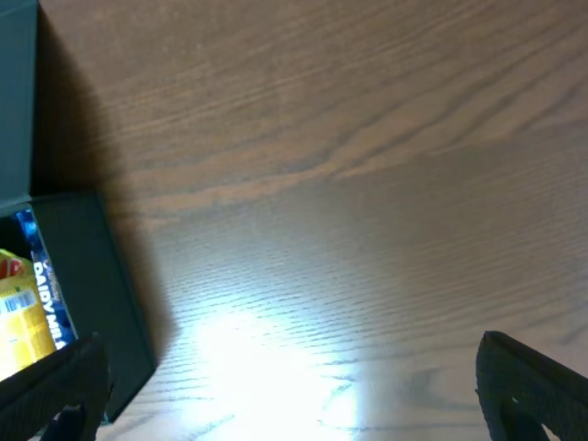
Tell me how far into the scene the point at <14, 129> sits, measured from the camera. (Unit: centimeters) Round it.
29
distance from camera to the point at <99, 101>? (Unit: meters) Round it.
0.34
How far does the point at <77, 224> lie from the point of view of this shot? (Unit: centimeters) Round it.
32
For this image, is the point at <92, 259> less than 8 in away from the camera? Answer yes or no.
no
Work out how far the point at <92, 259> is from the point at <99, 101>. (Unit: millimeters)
137
